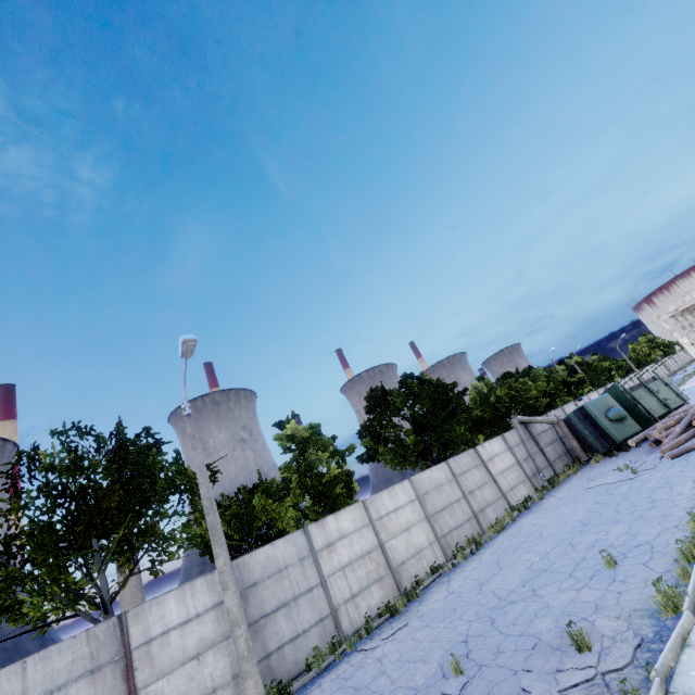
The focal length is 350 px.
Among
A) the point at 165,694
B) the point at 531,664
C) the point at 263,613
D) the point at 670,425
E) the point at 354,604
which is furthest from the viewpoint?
the point at 670,425

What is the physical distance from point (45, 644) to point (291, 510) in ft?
254

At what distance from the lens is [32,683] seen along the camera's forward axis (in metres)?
8.16

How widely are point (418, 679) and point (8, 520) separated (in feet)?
46.9

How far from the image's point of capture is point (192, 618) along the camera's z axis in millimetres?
10125

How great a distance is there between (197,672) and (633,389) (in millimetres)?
29417

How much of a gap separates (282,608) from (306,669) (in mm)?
1708

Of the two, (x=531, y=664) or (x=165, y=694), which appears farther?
(x=165, y=694)

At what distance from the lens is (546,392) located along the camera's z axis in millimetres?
29734

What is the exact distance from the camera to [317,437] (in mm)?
16797

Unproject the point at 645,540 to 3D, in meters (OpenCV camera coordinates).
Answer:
(7.63, 4.94, 8.90)

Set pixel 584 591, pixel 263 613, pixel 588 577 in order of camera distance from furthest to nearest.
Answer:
pixel 263 613
pixel 588 577
pixel 584 591

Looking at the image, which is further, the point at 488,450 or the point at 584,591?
the point at 488,450

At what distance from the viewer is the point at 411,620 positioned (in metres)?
10.8

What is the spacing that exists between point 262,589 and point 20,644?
77661 millimetres

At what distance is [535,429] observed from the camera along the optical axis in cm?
2372

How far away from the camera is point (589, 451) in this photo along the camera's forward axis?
74.0 ft

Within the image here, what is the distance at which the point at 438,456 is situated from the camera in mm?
24125

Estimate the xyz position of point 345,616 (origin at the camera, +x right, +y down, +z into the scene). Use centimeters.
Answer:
(-6, 936, 1210)

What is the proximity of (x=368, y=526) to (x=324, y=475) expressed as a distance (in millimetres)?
2894

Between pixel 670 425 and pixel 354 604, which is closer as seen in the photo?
pixel 354 604

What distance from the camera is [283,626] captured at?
1110 cm

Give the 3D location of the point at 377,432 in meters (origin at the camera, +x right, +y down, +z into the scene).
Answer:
(1.85, 5.28, 21.53)
